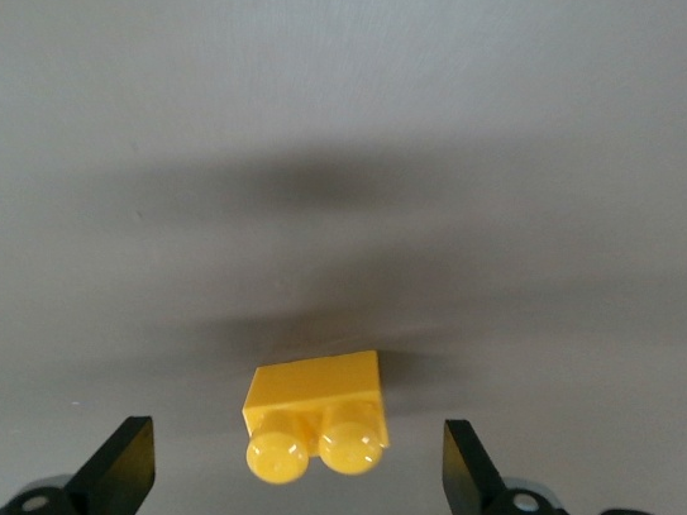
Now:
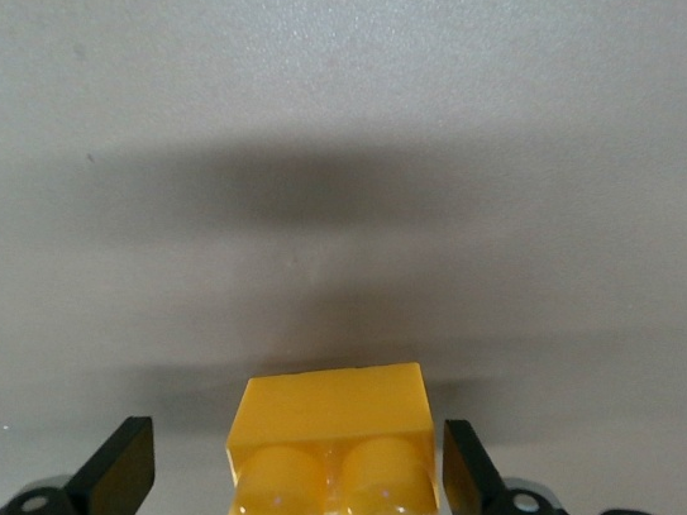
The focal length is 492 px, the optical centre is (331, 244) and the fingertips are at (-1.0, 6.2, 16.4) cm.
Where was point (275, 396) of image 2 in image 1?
[275, 378]
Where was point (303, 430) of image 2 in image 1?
[295, 399]
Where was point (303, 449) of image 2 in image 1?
[296, 411]
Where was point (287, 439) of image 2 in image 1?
[285, 405]
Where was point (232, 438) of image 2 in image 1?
[246, 406]
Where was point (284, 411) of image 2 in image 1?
[283, 389]
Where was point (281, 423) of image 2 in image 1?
[281, 396]
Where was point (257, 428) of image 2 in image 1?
[263, 399]
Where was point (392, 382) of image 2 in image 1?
[356, 365]
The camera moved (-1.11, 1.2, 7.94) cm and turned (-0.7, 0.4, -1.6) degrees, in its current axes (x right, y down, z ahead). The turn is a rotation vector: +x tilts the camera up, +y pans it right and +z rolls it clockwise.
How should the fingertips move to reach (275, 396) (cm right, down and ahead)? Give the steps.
Match in image 1: (275, 378)
Lens distortion: small
Without the rotation = (275, 378) rotated by (0.7, -0.4, 1.6) degrees = (268, 370)
Parallax in y = 370 − 396 = -26 px
Pixels from centre = 370 − 244 = 126 px
Depth = (focal length × move down − pixels from centre × move ahead) ÷ parallax = (492 × 1.2 − 126 × 7.94) ÷ (-26) = (590.4 − 1000.44) ÷ (-26) = -410.04 ÷ (-26) = 15.8 cm
Right of the camera = (x − centre x) × depth ÷ focal length = (275 − 331) × 15.8 ÷ 492 = -1.8 cm
Down from the camera = (y − centre y) × depth ÷ focal length = (396 − 244) × 15.8 ÷ 492 = 4.9 cm
Offset = (right, down, depth) − fingertips = (-1.8, 4.9, 15.8) − (-1.0, 6.2, 16.4) = (-0.8, -1.3, -0.6) cm
Would the fingertips close on that exact spot? maybe
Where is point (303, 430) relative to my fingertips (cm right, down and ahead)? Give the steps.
Match in image 1: (295, 399)
Lens distortion: small
Without the rotation = (295, 399) rotated by (0.7, -0.4, 1.6) degrees = (287, 391)
Parallax in y = 391 − 430 = -39 px
Pixels from centre = 391 − 244 = 147 px
Depth = (focal length × move down − pixels from centre × move ahead) ÷ parallax = (492 × 1.2 − 147 × 7.94) ÷ (-39) = (590.4 − 1167.18) ÷ (-39) = -576.78 ÷ (-39) = 14.8 cm
Right of the camera = (x − centre x) × depth ÷ focal length = (303 − 331) × 14.8 ÷ 492 = -0.8 cm
Down from the camera = (y − centre y) × depth ÷ focal length = (430 − 244) × 14.8 ÷ 492 = 5.6 cm
Offset = (right, down, depth) − fingertips = (-0.8, 5.6, 14.8) − (-1.0, 6.2, 16.4) = (0.2, -0.6, -1.6) cm
Would the fingertips close on that exact spot? yes
